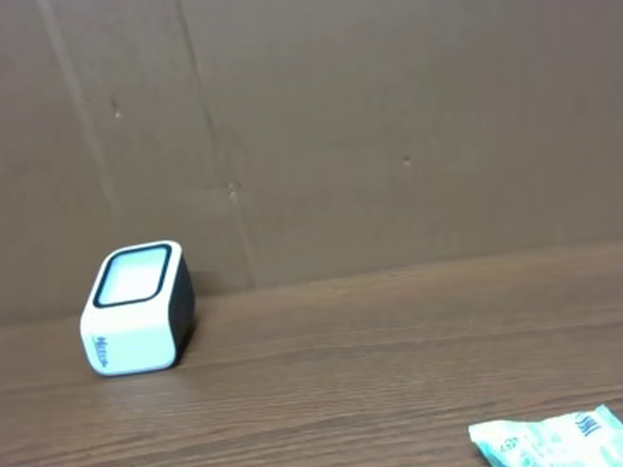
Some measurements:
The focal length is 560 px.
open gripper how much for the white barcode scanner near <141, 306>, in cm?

11.0 cm

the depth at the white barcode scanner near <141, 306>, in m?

0.520 m

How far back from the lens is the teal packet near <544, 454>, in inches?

12.1 in

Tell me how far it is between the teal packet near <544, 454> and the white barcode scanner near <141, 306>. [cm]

36.5 cm

